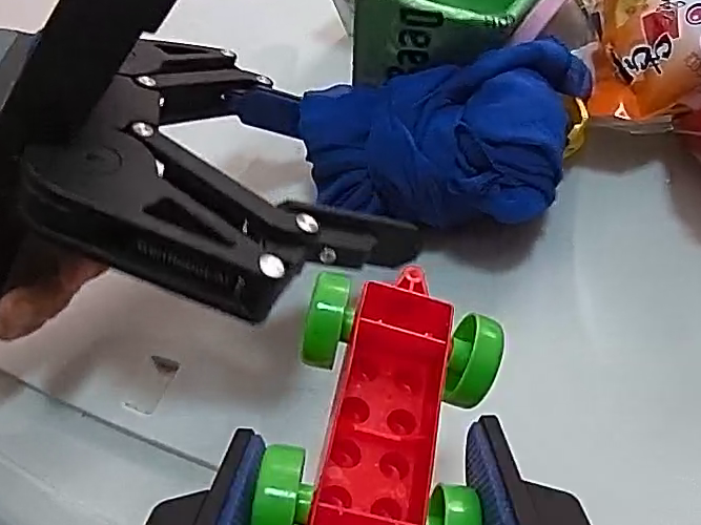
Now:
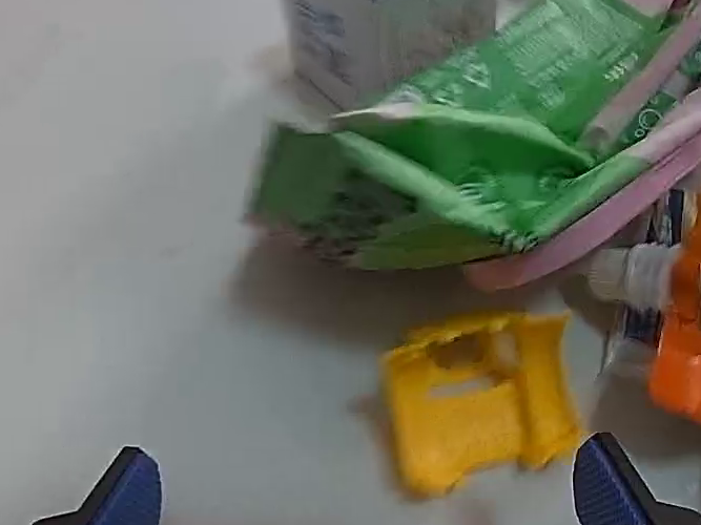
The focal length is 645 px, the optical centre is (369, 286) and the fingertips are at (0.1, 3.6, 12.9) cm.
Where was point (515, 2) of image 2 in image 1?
out of view
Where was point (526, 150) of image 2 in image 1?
out of view
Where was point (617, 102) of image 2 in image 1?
out of view
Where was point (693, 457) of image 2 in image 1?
[653, 161]
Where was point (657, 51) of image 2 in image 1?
out of view
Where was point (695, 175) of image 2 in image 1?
[598, 1]
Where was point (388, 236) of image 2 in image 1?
[432, 50]
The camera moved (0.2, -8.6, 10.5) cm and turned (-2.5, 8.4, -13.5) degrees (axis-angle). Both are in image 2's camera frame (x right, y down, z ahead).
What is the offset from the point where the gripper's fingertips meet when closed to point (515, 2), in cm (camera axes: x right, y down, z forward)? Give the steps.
Match in image 1: out of view, so can't triangulate
Depth ~ 28.5 cm
Right of the camera ~ 7.1 cm
Down from the camera ~ -13.8 cm
From the fingertips = (right, down, depth) - fingertips = (7.1, -13.8, 28.5) - (0.1, 3.6, 12.9) = (7.0, -17.4, 15.6) cm
Between the fingers? no
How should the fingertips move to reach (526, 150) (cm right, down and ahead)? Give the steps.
Match in image 1: out of view, so can't triangulate
Depth ~ 14.5 cm
Right of the camera ~ 3.7 cm
Down from the camera ~ -3.2 cm
From the fingertips = (right, down, depth) - fingertips = (3.7, -3.2, 14.5) - (0.1, 3.6, 12.9) = (3.6, -6.8, 1.6) cm
Between the fingers? no
